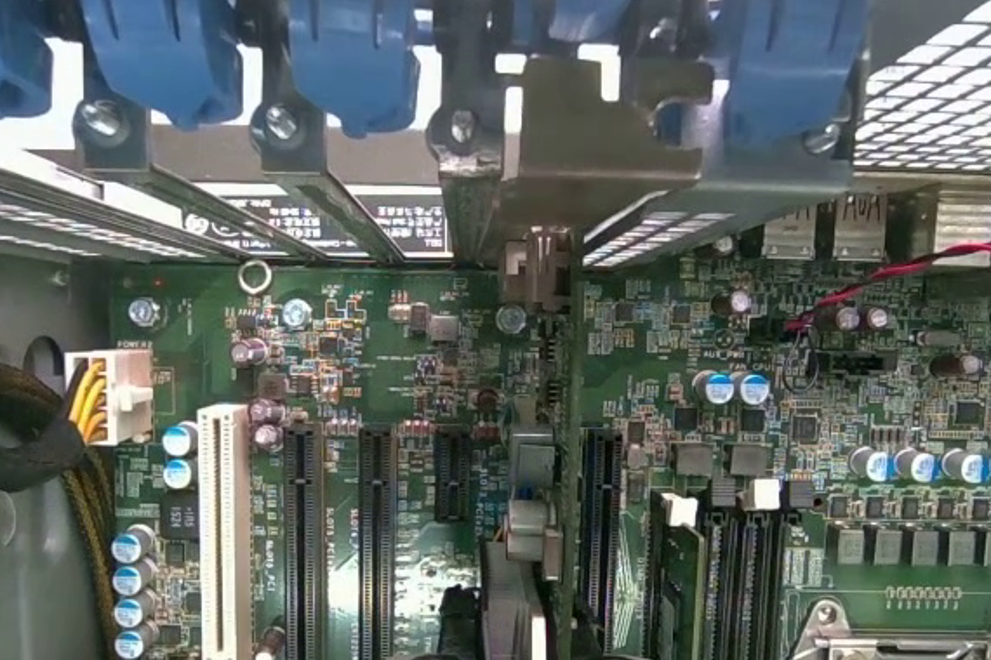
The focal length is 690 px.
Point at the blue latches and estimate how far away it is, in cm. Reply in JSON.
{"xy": [352, 37], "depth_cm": 6.4}
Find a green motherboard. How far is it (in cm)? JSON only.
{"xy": [405, 369], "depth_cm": 18.9}
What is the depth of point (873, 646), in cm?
19.3
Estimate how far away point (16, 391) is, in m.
0.150
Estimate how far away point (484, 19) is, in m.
0.072
